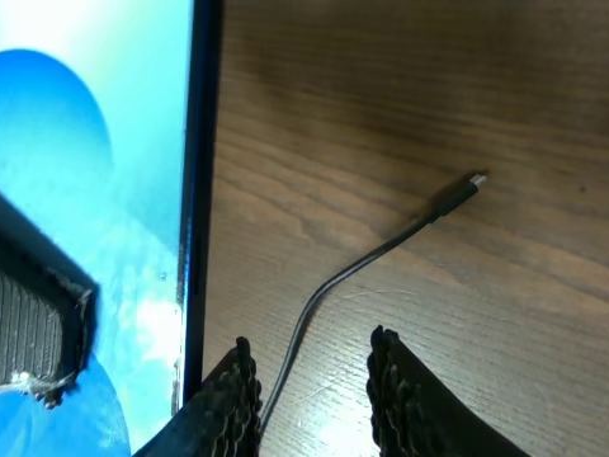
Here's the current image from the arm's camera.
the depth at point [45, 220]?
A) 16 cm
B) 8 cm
B)

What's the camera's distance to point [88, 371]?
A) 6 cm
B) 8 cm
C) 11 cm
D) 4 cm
B)

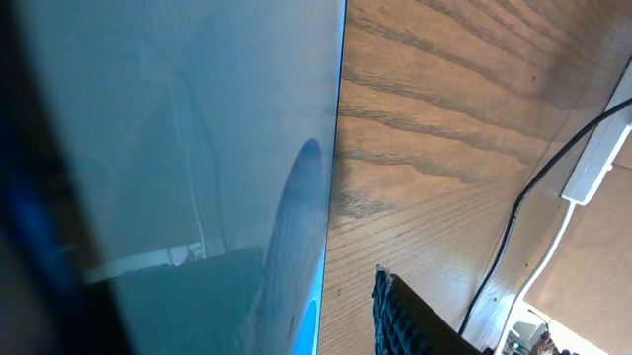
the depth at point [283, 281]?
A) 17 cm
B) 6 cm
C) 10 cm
C)

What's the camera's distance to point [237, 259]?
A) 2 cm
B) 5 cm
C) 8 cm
C)

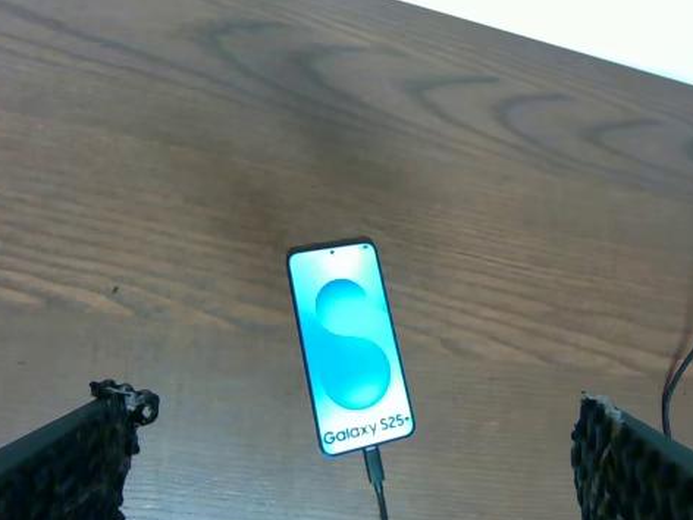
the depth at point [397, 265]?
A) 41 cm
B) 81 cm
A)

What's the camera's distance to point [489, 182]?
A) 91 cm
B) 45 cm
B)

